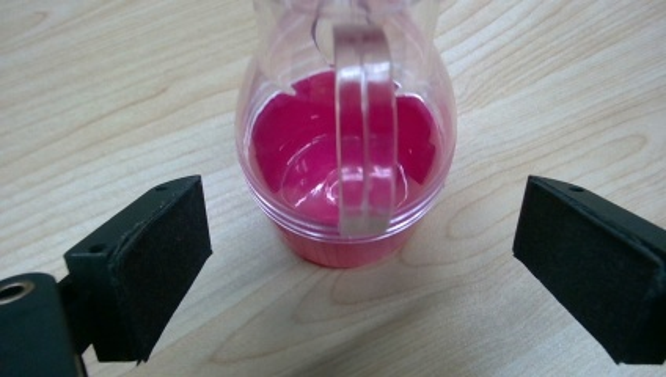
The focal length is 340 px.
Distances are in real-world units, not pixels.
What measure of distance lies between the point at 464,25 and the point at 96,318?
0.202m

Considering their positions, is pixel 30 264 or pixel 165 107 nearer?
pixel 30 264

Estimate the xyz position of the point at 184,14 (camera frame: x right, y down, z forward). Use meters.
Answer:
(-0.086, -0.100, 0.195)

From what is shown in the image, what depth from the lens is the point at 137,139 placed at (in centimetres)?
15.7

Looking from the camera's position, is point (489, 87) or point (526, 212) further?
point (489, 87)

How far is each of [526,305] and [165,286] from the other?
0.118 metres

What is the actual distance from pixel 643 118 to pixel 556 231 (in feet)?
0.408

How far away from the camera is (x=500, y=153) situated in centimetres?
14.9

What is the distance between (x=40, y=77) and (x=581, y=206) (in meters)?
0.239

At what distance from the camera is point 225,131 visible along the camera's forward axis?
15.8cm

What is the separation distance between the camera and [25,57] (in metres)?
0.183

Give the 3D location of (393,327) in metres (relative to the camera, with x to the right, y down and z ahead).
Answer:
(0.021, 0.049, 0.120)

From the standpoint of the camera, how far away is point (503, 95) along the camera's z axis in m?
0.163

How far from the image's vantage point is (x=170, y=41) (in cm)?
18.5

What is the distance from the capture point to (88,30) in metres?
0.191

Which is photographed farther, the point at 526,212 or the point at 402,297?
the point at 402,297

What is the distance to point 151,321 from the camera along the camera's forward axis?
0.067 meters

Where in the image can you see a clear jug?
(346, 148)
